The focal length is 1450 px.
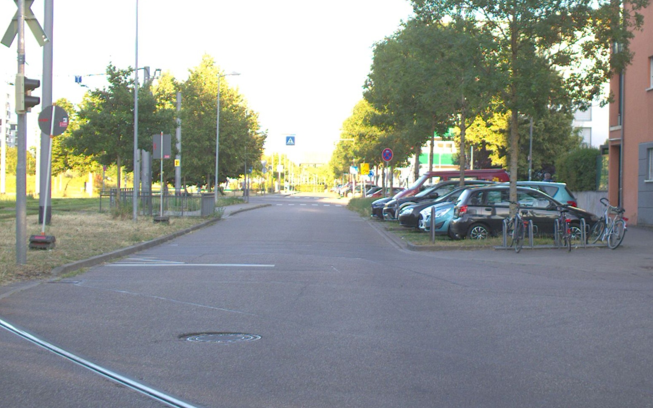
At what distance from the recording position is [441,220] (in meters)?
39.5

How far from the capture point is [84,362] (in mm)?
11842

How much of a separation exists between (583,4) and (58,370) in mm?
23125

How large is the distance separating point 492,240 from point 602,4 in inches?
240

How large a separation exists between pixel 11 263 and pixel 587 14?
612 inches

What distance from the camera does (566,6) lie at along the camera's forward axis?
116 ft

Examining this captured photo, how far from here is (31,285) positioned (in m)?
19.3

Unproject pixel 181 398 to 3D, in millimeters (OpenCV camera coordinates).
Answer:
(-1010, 1348, 10114)

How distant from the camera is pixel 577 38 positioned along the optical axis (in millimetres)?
33144

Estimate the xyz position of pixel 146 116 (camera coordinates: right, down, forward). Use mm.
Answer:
(-6076, -2944, 49048)

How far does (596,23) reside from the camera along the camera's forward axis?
32504 mm

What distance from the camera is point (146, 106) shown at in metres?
47.8

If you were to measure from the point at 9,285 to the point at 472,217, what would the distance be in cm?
1978

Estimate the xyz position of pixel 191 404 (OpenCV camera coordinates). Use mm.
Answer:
(-927, 1361, 9930)

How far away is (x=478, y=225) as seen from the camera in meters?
36.9

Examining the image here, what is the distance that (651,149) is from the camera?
151 feet

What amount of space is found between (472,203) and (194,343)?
79.5 feet
